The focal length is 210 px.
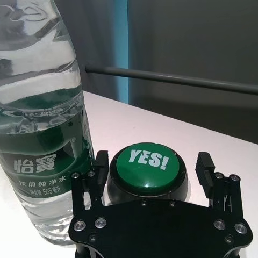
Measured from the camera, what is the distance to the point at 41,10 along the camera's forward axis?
0.10 meters

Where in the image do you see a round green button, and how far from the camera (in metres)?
(148, 164), 0.205 metres

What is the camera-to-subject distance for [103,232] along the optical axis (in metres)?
0.10

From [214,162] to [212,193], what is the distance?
136 mm

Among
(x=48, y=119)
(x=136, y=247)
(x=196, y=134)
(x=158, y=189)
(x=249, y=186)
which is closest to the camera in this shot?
(x=136, y=247)

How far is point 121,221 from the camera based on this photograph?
103 millimetres

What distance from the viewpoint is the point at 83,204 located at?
0.416 ft

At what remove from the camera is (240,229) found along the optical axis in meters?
0.10

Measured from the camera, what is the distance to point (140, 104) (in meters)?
0.96

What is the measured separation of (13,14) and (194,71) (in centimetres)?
74.5

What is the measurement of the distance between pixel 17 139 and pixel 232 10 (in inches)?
27.85

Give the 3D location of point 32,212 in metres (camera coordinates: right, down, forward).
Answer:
(-0.070, 0.061, 0.155)

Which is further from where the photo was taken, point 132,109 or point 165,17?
point 165,17

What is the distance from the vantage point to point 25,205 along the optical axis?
0.504 ft

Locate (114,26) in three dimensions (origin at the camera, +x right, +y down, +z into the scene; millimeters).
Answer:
(-54, -393, 818)

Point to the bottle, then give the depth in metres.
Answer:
[27,129], 0.112 metres

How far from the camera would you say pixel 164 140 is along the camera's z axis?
29.9 centimetres

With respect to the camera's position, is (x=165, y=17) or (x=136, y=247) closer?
(x=136, y=247)

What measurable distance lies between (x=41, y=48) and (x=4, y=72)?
0.02 m
